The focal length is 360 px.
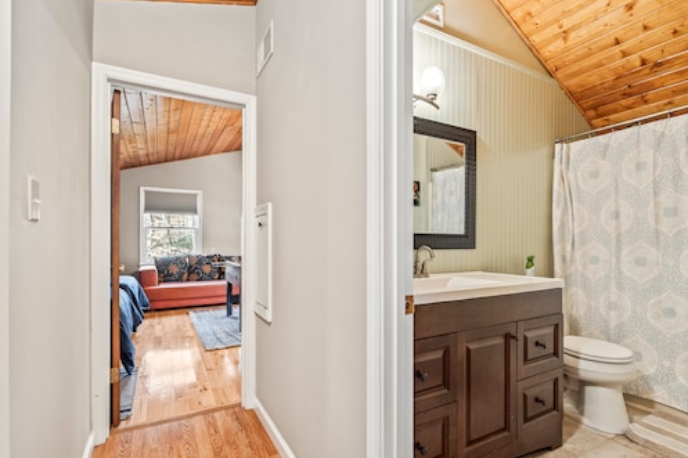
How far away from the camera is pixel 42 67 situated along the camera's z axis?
3.66 ft

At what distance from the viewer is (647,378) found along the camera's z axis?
2.33 meters

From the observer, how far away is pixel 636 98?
2789 millimetres

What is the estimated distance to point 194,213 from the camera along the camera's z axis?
677cm

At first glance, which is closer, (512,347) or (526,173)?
(512,347)

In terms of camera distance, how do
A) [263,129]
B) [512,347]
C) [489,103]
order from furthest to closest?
1. [489,103]
2. [263,129]
3. [512,347]

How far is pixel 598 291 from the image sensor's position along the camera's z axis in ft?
8.58

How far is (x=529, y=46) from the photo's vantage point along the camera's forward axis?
2.92 metres

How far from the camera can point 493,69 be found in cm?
268

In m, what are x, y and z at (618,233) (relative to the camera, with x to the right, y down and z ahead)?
(1.94, 0.03, 2.55)

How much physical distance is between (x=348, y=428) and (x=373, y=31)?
1.26 metres

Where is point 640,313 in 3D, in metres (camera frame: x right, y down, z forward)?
(2.00, 0.57, 2.41)

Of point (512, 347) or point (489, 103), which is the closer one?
point (512, 347)

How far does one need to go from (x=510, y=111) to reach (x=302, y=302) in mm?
2181

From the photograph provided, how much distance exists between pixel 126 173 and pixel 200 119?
9.26 ft

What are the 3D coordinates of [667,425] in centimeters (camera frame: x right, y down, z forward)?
(191, 116, 208)

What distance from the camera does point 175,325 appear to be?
446cm

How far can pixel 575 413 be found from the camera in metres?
2.22

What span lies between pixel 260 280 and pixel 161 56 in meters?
1.43

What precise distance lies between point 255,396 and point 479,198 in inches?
78.3

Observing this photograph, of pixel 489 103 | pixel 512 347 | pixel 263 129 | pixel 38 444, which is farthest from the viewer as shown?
pixel 489 103

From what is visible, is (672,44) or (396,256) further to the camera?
(672,44)

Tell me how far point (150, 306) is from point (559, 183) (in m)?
5.10
